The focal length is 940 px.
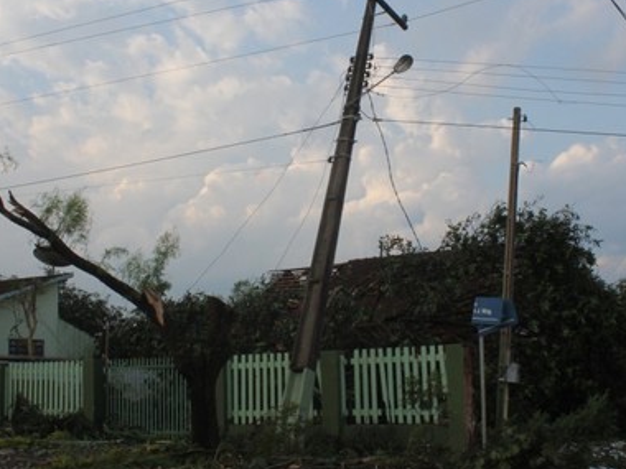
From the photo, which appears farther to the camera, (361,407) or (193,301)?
(193,301)

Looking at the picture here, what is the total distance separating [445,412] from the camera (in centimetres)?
1365

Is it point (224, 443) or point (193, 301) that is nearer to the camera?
point (224, 443)

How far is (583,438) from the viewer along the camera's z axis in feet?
33.4

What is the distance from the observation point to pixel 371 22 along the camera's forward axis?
15790 mm

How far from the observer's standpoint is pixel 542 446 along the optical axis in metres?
9.70

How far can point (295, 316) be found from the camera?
20.2 m

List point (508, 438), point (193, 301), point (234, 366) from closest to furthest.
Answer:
point (508, 438)
point (234, 366)
point (193, 301)

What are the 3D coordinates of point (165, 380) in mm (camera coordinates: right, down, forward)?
(-2898, 2884, 18505)

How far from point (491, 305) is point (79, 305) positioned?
29045mm

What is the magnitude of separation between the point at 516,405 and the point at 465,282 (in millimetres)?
2811

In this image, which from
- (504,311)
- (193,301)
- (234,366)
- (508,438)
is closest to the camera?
(508,438)

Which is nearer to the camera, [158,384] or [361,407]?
[361,407]

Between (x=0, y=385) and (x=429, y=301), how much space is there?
30.6 feet

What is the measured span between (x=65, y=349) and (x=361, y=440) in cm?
1860

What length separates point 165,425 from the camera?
18.5 meters

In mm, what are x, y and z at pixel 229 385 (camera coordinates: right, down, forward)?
(-1474, 2687, 16681)

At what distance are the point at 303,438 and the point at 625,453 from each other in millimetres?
6637

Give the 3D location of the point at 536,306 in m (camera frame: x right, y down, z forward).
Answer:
(4.60, 1.49, 19.40)

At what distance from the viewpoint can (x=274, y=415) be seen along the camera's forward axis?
15.1m

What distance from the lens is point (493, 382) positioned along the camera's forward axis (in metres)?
18.1

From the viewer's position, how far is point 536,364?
63.0ft

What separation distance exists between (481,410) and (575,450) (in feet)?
11.0
